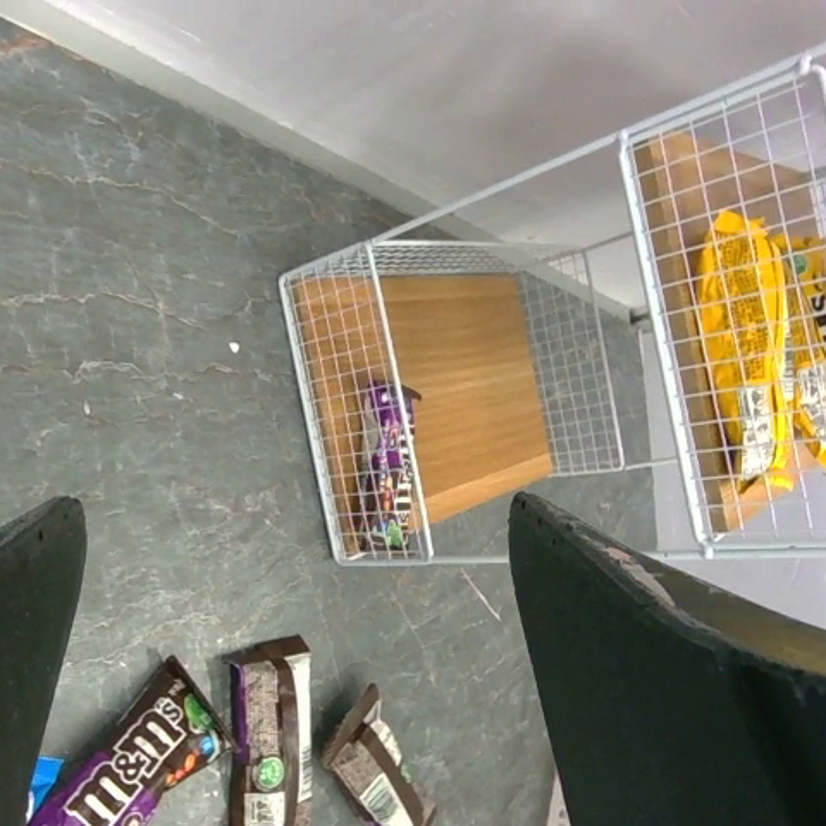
How much more forward travel do the fingers need to be level with the yellow candy bag @ (x=739, y=267) (mm)? A rough figure will do. Number only. 167
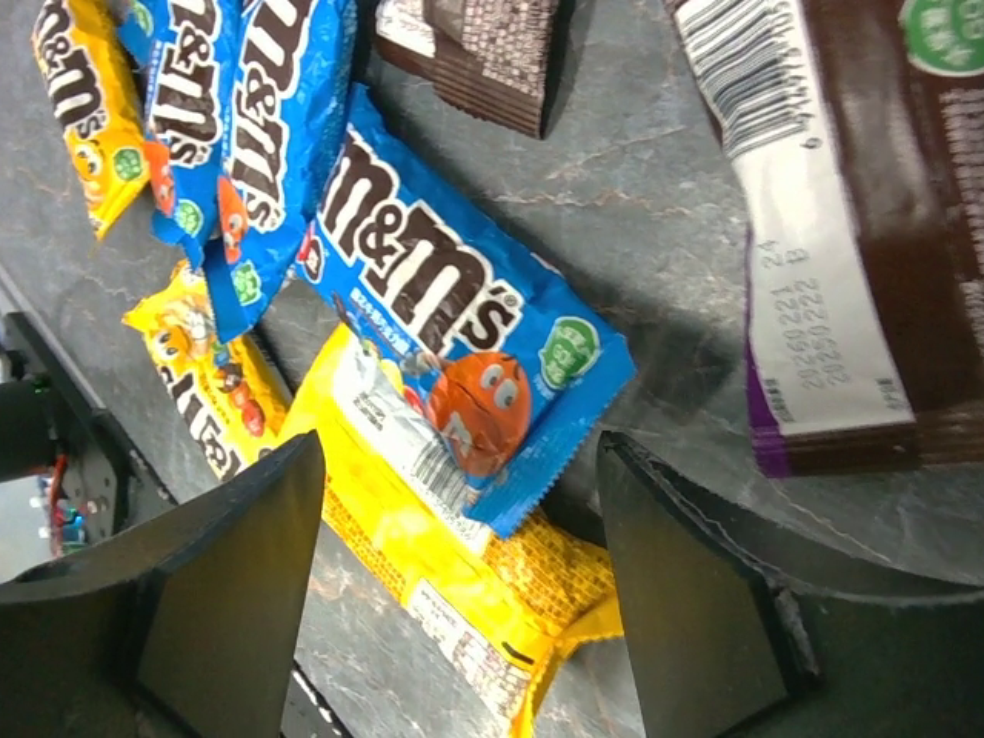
How much more forward travel do the fingers need to be level with the glossy blue bag @ (x=508, y=360) (mm)? A rough figure will do. Number only. 19
